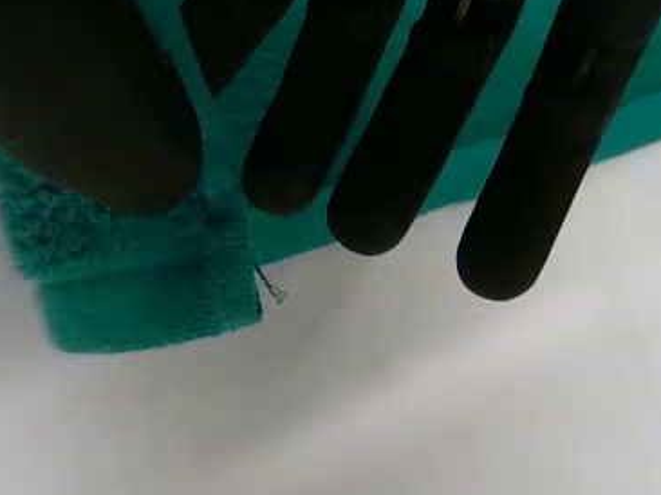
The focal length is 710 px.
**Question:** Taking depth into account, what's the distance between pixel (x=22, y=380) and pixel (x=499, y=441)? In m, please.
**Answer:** 0.152 m

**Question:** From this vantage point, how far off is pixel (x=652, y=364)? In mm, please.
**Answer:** 268 mm

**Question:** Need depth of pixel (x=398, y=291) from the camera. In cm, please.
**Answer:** 22.1 cm

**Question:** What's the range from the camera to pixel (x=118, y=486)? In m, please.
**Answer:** 0.182 m

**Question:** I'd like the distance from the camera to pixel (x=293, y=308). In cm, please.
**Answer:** 20.6 cm

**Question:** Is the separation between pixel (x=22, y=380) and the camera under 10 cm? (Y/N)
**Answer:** N

